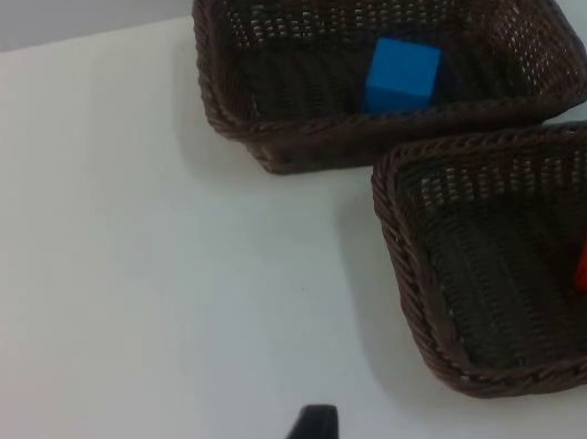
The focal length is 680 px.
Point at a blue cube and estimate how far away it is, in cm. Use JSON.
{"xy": [402, 75], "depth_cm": 50.7}
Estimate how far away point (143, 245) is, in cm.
49.0
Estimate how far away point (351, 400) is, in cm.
42.6
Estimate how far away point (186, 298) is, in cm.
46.5
